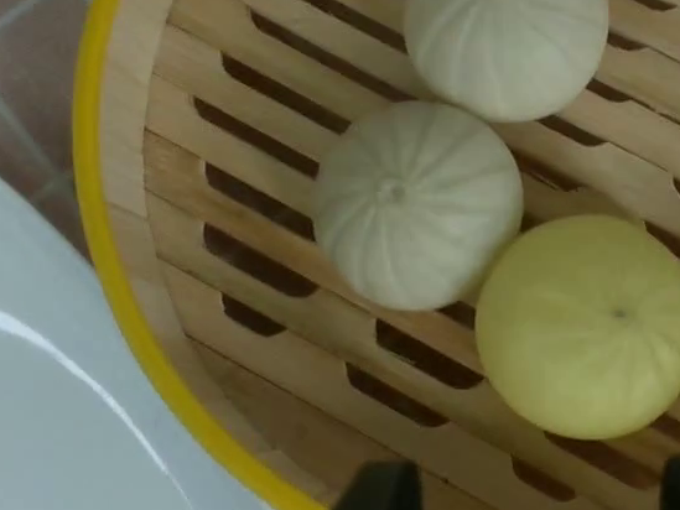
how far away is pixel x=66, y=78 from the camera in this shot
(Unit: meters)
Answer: 0.354 m
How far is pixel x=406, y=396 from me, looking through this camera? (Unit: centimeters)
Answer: 29.9 cm
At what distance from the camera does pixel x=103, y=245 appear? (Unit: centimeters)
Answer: 27.5 cm
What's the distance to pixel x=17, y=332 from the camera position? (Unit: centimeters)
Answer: 33.9 cm
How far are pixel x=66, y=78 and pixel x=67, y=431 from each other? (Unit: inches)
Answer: 4.2 in
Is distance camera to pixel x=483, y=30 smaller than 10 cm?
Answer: No
